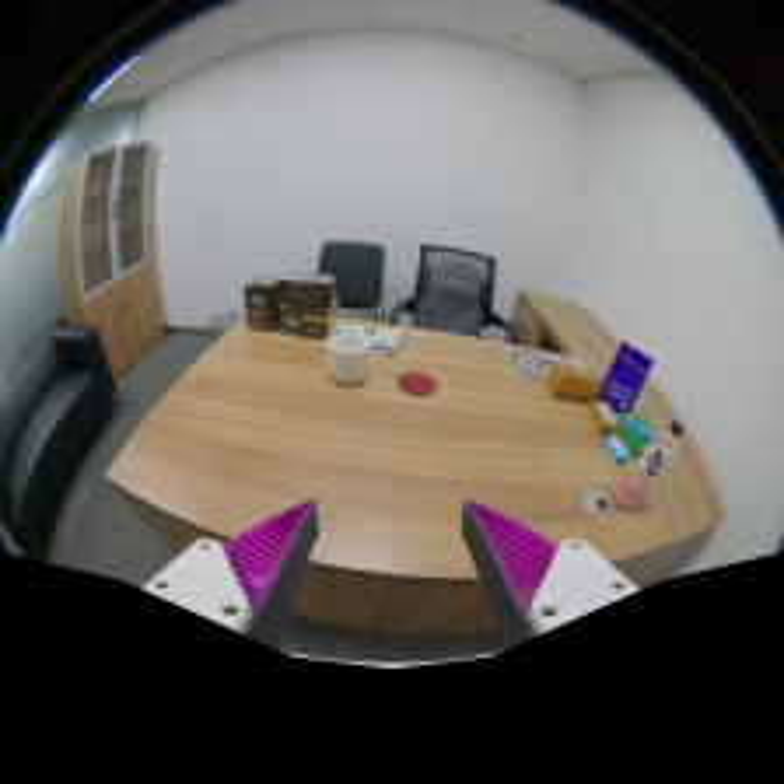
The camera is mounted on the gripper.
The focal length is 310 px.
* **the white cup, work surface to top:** 9.0 centimeters
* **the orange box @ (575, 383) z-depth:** 70.0 centimeters
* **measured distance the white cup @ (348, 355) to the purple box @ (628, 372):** 75.2 centimeters
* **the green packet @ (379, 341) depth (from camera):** 85.6 centimeters
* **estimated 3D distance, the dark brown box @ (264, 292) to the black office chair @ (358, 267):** 100.7 centimeters
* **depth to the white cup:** 62.1 centimeters
